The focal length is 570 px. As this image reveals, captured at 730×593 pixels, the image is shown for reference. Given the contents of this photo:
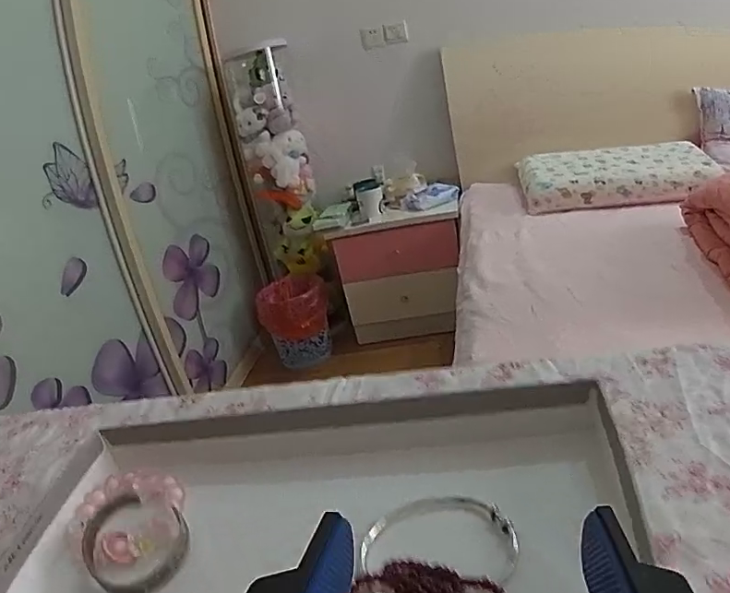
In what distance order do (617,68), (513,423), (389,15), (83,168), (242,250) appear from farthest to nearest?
1. (242,250)
2. (389,15)
3. (617,68)
4. (83,168)
5. (513,423)

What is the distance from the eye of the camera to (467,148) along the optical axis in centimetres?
204.3

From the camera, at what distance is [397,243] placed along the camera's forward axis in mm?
1943

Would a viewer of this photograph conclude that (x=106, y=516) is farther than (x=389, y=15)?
No

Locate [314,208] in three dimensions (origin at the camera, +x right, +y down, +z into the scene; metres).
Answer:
(-0.200, -0.339, 2.188)

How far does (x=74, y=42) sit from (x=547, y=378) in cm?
156.5

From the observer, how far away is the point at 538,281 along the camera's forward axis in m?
1.228

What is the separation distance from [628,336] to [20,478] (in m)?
0.947

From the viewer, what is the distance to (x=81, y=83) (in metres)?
1.371

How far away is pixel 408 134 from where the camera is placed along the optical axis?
214.7 centimetres

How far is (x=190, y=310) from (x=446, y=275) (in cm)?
87.3

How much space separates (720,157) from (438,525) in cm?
193.9

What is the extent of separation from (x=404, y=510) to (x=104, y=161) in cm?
149.9

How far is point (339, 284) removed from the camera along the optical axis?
2165 mm

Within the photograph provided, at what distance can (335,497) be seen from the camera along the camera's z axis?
11.26 inches

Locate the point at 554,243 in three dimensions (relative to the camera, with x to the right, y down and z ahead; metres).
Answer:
(0.485, -0.147, 1.424)

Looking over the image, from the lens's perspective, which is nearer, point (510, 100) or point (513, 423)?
point (513, 423)

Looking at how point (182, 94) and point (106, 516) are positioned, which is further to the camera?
point (182, 94)

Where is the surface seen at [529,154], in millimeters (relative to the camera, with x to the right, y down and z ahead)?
(583, -535, 1995)

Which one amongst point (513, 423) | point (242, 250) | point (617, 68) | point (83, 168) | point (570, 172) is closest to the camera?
point (513, 423)

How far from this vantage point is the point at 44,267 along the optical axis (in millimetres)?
1252

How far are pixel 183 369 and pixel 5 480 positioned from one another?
1374 mm

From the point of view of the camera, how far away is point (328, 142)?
2.215m
